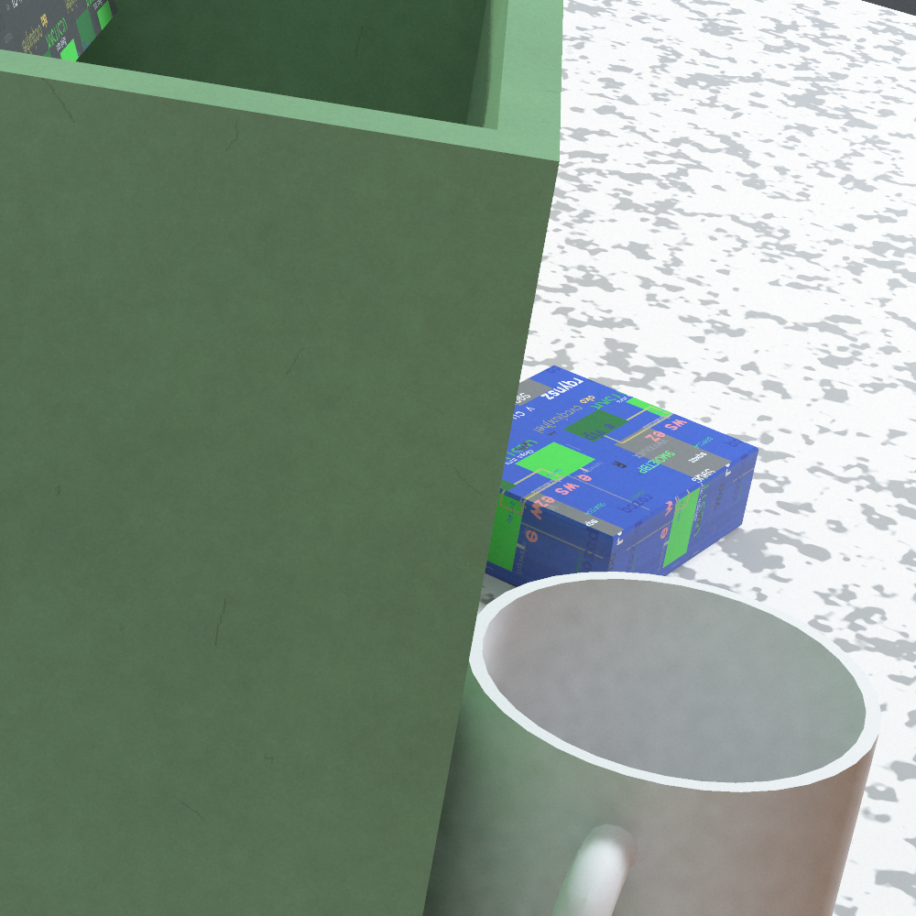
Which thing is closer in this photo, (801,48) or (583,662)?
(583,662)

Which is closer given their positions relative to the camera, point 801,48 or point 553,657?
point 553,657

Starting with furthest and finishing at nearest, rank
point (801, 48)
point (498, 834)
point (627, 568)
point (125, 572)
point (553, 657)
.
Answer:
1. point (801, 48)
2. point (627, 568)
3. point (553, 657)
4. point (498, 834)
5. point (125, 572)

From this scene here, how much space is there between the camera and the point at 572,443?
2.547ft

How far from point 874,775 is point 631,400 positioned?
0.513 feet

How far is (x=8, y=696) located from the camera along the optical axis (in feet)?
1.434

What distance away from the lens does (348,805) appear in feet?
1.453

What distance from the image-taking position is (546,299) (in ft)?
3.062

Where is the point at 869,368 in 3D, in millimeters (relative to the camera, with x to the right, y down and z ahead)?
(133, -29, 923)

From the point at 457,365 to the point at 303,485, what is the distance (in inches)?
1.17

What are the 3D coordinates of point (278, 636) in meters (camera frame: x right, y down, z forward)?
(-0.027, 0.027, 0.430)

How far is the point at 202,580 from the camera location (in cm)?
42.7

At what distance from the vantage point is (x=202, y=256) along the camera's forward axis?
40.4 cm

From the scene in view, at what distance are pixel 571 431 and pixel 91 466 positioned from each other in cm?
37.3

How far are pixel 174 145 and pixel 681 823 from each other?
0.600 feet

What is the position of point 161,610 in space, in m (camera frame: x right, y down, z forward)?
(-0.044, 0.023, 0.429)

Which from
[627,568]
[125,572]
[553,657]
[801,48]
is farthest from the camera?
[801,48]

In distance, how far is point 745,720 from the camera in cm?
59.3

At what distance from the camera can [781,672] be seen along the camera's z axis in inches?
22.98

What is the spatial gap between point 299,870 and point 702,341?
1.625 feet

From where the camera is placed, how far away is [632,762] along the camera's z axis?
0.606 metres

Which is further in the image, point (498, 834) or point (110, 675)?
point (498, 834)

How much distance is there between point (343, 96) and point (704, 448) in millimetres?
156
